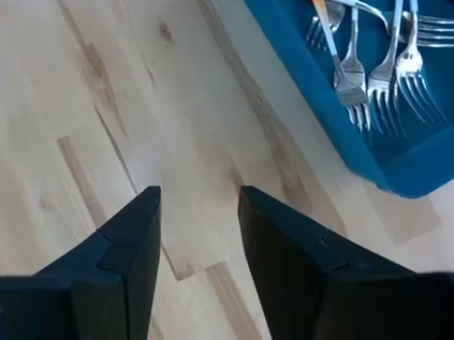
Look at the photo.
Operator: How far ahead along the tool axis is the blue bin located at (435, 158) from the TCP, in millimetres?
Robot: Around 140 millimetres forward.
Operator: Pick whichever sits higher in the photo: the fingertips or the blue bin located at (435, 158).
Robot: In the photo, the blue bin located at (435, 158) appears higher than the fingertips.
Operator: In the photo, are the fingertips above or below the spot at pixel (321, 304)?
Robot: In the photo, the fingertips are above the spot at pixel (321, 304).
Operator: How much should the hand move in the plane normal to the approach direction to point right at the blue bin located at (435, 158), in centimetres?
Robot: It's 18.0 centimetres to the right and 4.3 centimetres down.
